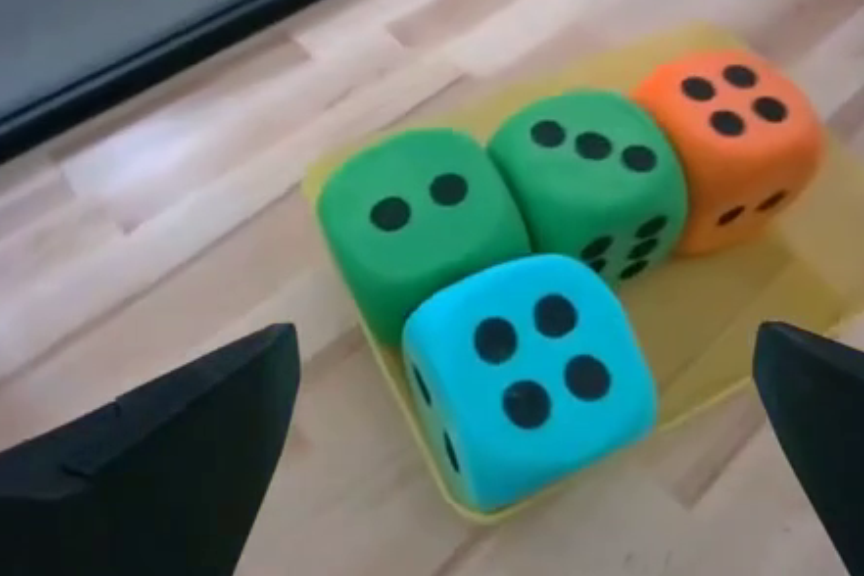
Q: If the orange-red die at (735, 118) had been mistakenly moved to exactly where the green die at (582, 157) is, which way would it need to go back in the image, left or right?
A: Right.
Q: If the robot kept only the right half of the image, would the green die at (582, 157) still be visible?
A: Yes.
